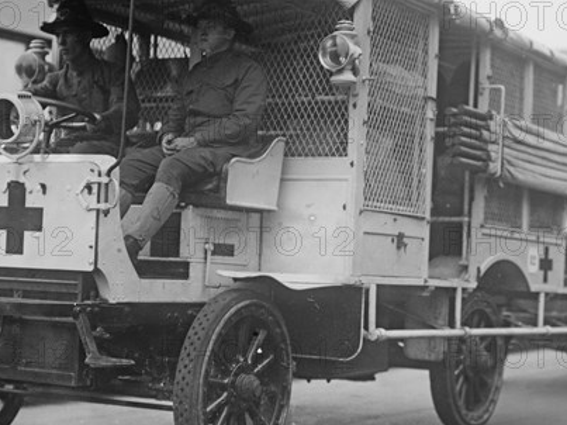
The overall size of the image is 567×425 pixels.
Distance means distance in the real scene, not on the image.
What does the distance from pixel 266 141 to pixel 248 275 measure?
1.25 meters

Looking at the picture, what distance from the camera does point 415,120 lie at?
7219 mm

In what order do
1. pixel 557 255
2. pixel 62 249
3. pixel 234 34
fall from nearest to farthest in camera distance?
pixel 62 249
pixel 234 34
pixel 557 255

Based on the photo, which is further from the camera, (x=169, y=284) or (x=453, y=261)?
(x=453, y=261)

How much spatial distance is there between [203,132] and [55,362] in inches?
62.4

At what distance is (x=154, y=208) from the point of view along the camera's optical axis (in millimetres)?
5945

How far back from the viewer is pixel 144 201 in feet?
19.9

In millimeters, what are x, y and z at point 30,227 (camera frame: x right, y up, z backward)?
(-1336, -78, -5828)

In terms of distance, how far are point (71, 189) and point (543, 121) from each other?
4.58 m

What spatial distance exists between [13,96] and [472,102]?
133 inches

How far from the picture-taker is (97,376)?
5756 millimetres

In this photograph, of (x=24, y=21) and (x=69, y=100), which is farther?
(x=24, y=21)

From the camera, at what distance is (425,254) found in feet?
24.3

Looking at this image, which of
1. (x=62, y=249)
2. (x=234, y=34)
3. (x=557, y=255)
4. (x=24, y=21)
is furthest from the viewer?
(x=24, y=21)

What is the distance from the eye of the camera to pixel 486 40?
7.85m

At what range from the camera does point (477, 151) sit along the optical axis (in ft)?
24.6

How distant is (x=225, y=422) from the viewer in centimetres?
588

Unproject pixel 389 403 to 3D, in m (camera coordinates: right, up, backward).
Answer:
(0.93, -1.67, -9.68)

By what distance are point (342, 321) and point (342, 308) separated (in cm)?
7

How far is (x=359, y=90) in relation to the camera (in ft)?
21.4

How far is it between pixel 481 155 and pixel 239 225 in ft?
6.27

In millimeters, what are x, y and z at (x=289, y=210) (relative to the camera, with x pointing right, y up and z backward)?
(35, 13, -6740)

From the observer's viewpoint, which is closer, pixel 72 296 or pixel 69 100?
pixel 72 296
